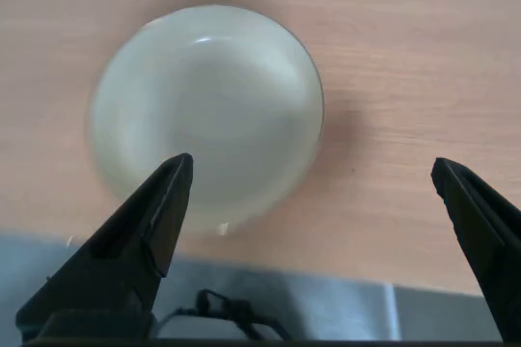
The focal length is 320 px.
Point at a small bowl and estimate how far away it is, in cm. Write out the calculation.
Position in the image: (208, 92)
Edges: (105, 69), (312, 160)
Size in the image = sqrt((312 - 105)**2 + (160 - 69)**2) = 226 px
True size ~ 15.1 cm
Distance = focal length * true size / size in the image = 320 * 15.1 / 226 = 21.4 cm
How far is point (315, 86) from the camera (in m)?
0.205
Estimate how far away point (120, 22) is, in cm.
25.1
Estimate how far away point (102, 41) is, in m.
0.250
